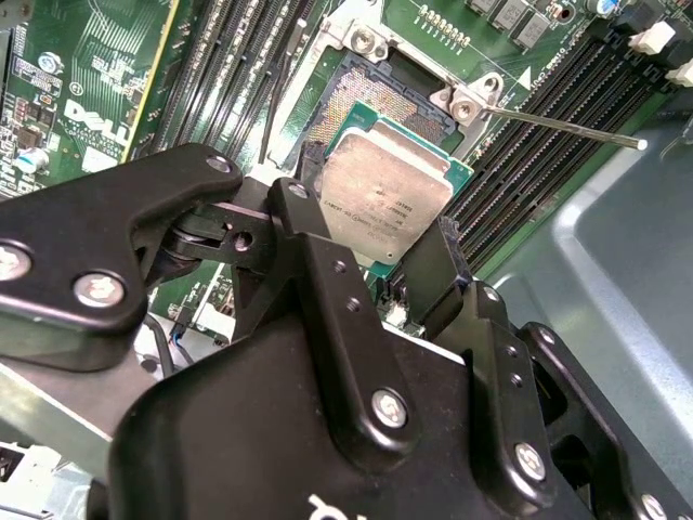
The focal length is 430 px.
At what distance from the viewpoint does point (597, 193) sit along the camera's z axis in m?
0.18

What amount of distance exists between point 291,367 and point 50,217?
0.04 metres

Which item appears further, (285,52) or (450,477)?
(285,52)

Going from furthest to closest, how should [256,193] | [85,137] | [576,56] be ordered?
[85,137], [576,56], [256,193]

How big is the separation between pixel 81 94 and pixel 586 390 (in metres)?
0.20

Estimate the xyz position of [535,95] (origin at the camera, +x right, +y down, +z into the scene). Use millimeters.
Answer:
(75, -64, 167)

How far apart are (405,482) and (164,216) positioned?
0.214 feet

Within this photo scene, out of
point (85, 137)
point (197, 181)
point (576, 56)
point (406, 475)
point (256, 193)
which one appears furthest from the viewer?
point (85, 137)

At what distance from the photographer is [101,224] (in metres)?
0.07

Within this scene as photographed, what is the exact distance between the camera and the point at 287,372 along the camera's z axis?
7.0 centimetres

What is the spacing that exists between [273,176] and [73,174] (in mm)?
119

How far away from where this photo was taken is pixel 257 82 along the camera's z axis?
0.16 meters

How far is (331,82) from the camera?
6.42 inches

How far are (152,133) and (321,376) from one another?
0.453 ft

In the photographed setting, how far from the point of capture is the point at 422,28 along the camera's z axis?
0.504 feet

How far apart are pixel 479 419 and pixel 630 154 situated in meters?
0.15

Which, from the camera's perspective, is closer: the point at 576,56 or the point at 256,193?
the point at 256,193

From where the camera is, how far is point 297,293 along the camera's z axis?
91 mm

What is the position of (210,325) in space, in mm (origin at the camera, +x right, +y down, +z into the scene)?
(-54, 27, 174)

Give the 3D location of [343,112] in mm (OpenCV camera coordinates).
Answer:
(0, -56, 166)

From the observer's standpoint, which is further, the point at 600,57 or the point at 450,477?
the point at 600,57

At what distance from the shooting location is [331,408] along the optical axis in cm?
6.6

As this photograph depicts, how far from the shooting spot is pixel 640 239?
156 millimetres
